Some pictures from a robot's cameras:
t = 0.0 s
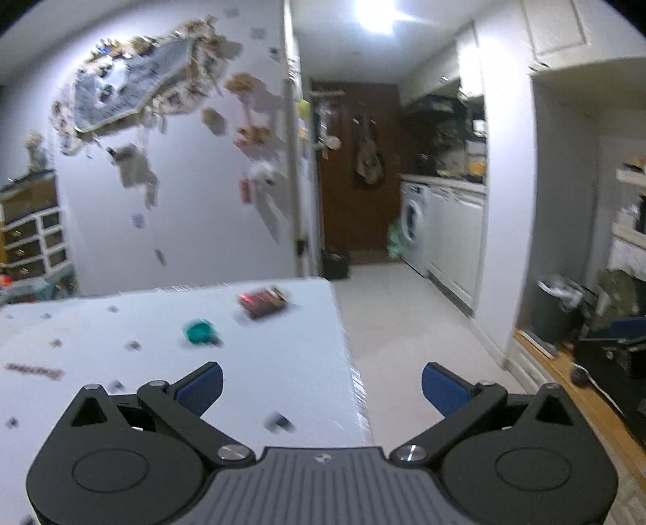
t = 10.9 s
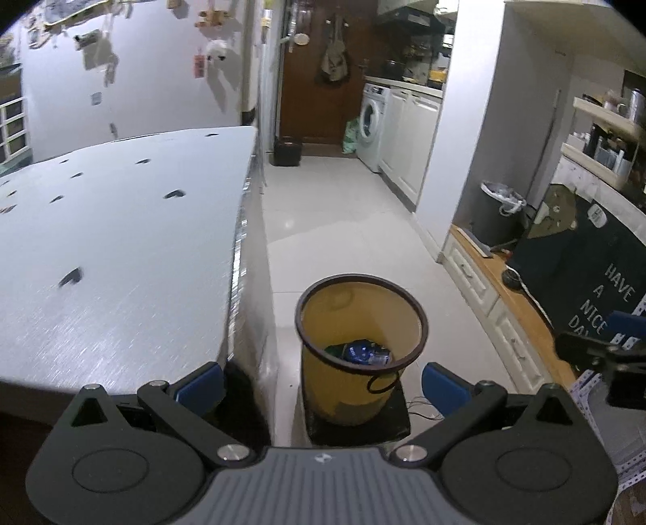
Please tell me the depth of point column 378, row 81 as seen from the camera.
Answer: Approx. 2.22 meters
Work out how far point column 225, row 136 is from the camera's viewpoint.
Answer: Approx. 0.56 meters
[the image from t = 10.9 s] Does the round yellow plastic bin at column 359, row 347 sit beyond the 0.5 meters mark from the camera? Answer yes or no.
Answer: Yes
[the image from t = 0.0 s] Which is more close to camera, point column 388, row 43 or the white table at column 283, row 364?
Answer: The white table at column 283, row 364
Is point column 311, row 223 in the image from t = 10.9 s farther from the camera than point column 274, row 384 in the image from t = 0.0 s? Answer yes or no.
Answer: Yes
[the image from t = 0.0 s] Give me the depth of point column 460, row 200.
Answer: Approx. 1.80 meters
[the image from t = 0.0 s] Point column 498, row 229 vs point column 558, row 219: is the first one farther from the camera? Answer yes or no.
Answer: Yes
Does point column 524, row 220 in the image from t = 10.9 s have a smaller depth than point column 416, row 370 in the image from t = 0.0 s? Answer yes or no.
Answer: Yes
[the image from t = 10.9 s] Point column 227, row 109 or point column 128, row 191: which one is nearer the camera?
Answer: Point column 128, row 191
